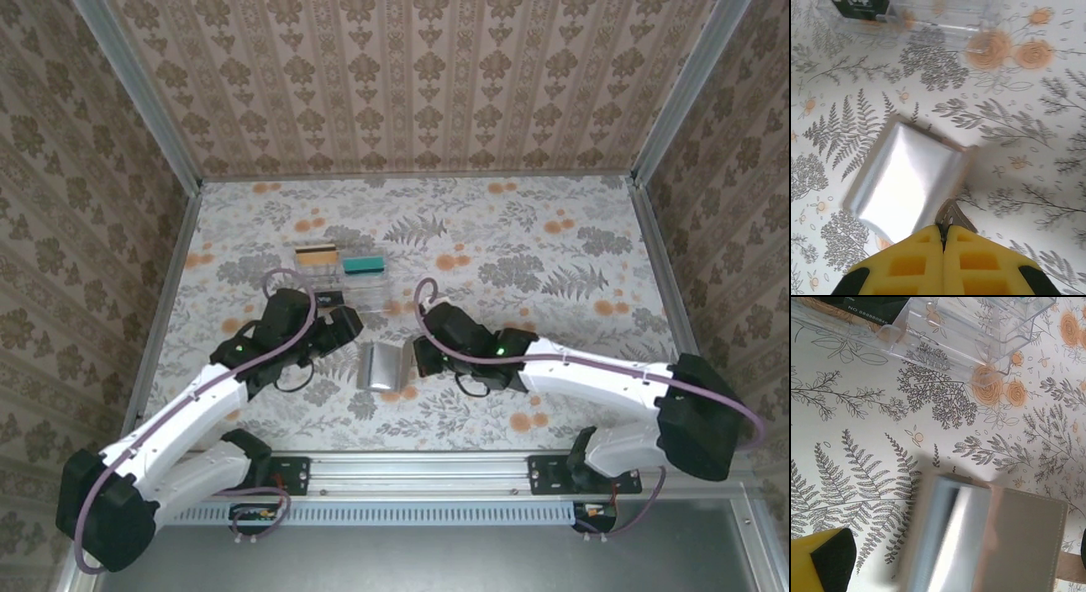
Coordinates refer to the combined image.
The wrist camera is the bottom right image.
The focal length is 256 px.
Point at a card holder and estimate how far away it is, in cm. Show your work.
Pixel: (1013, 544)
Edges: (910, 535), (1057, 562)
Size in pixels = sqrt((1057 - 910)**2 + (562 - 535)**2) = 149 px
True size ~ 11.8 cm
Depth = focal length * true size / size in pixels = 256 * 11.8 / 149 = 20.3 cm
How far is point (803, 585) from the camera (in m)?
0.066
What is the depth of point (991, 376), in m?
0.255
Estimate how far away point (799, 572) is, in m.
0.065
